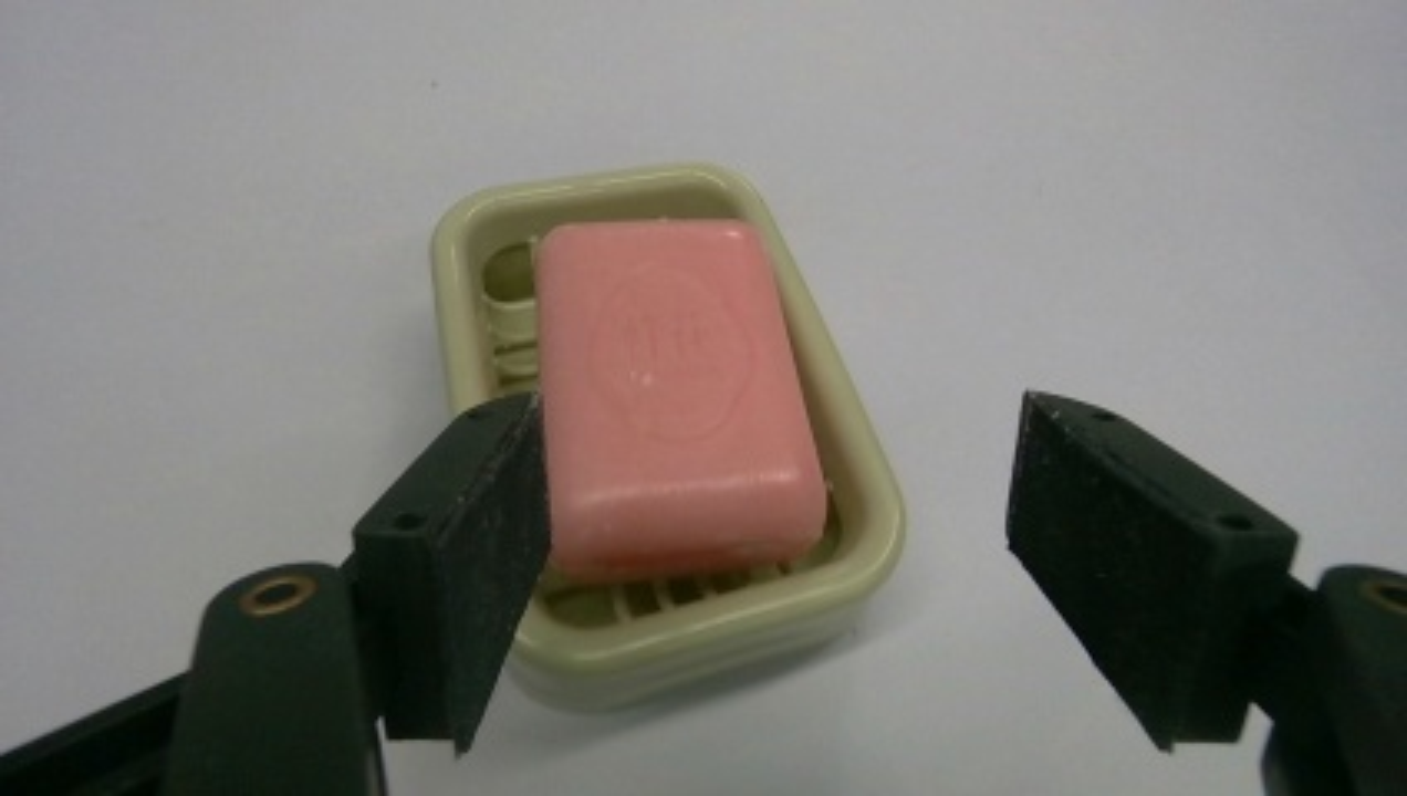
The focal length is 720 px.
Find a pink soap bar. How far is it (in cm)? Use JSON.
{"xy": [685, 489], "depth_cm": 13.3}
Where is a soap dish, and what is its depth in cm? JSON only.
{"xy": [618, 641], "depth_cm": 12.8}
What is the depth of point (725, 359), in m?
0.146
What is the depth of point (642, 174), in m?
0.189
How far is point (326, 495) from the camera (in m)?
0.169
